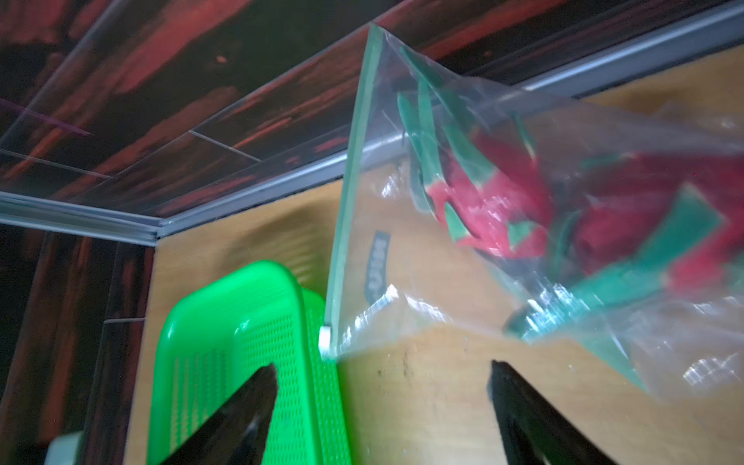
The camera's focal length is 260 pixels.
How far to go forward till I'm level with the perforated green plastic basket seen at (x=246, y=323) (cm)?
26
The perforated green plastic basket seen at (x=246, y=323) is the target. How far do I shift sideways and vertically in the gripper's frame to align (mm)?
218 to the left / 232 down
